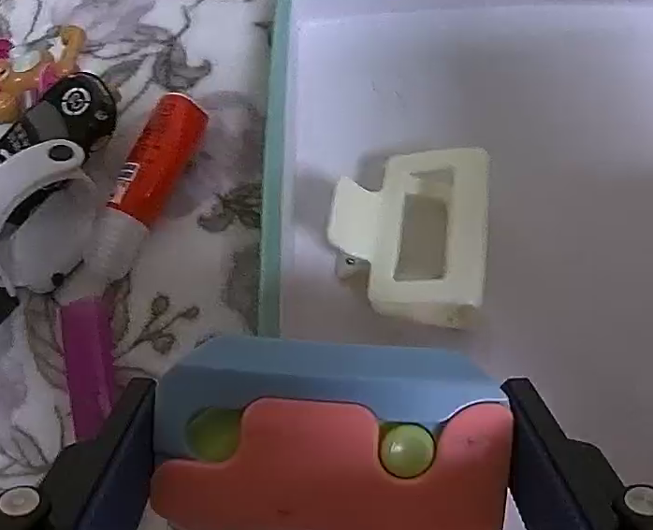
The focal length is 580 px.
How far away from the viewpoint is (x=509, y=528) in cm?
15.9

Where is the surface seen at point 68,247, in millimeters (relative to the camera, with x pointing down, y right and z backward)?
(-6, -102, -212)

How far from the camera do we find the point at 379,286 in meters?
0.170

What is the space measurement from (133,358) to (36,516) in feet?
0.432

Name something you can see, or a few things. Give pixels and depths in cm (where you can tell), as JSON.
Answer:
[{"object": "magenta pen", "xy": [90, 346], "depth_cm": 19.5}, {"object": "orange tube", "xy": [160, 159], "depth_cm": 20.8}, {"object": "grey ring clip", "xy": [29, 206]}]

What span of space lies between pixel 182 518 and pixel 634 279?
6.35 inches

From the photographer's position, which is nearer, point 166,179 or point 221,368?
point 221,368

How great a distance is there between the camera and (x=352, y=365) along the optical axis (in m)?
0.111

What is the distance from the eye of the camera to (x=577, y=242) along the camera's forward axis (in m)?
0.188

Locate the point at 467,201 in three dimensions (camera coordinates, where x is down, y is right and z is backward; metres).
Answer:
(-0.019, 0.042, -0.166)

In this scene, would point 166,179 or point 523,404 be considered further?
point 166,179

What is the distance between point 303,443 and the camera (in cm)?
10.4

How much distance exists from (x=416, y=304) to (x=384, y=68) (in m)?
0.112

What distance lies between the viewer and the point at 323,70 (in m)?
0.231

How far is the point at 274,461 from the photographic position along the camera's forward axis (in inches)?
4.07

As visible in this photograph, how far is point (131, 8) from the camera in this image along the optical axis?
27.1cm

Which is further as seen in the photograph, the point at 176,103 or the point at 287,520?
the point at 176,103

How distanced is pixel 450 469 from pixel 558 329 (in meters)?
0.095
